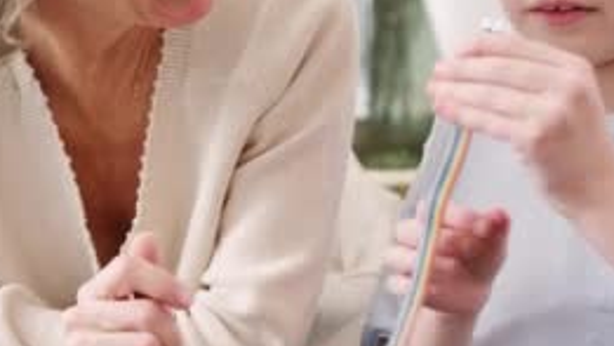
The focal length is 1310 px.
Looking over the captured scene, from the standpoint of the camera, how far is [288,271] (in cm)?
110

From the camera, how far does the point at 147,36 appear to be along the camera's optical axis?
1257 millimetres

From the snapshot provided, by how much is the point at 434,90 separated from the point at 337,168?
34 cm

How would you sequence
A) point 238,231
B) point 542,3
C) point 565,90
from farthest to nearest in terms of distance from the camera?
point 238,231, point 542,3, point 565,90

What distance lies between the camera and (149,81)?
1.25m

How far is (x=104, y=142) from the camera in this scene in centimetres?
127

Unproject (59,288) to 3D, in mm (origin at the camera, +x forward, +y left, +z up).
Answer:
(1225, 232, -109)

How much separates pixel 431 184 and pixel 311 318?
0.81 feet

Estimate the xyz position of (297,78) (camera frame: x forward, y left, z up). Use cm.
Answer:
(117, 1, 8)

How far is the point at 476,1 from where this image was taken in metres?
2.23

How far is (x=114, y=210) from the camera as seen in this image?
1276 millimetres

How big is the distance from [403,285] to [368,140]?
119cm

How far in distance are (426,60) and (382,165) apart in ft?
0.60

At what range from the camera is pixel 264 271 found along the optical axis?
1.09 m

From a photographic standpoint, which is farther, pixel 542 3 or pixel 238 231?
pixel 238 231

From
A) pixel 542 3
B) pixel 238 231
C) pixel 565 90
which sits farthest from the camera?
pixel 238 231

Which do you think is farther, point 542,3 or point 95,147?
point 95,147

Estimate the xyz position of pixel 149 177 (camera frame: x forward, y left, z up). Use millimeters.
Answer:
(1189, 144, -4)

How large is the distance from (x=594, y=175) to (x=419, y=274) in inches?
4.8

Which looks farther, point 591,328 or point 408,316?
point 591,328

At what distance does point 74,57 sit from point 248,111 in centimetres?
20

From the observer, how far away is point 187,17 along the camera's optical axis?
113 centimetres

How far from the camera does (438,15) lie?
2.26 meters
